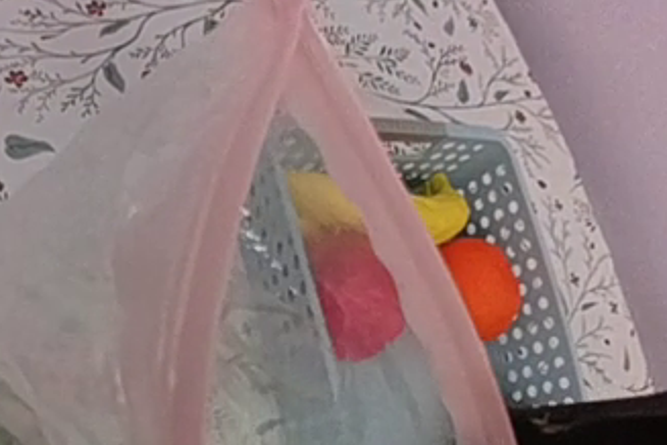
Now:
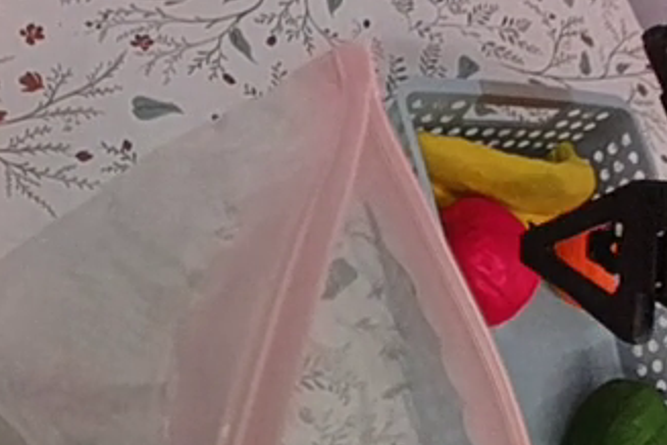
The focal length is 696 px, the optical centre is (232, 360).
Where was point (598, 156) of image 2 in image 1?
[472, 186]
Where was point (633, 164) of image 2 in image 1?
[507, 194]
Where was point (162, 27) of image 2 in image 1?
[36, 63]
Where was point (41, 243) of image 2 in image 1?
out of view
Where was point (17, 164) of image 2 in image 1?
out of view
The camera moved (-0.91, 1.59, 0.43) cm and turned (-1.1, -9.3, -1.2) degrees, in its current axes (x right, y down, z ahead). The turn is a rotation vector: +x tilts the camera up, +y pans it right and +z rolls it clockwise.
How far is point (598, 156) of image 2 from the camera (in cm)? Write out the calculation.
Same point in image 1: (472, 186)
Lens distortion: too large to triangulate
Depth: about 46.2 cm
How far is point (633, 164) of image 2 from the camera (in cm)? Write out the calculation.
Same point in image 1: (507, 194)
Lens distortion: too large to triangulate
Depth: about 43.2 cm
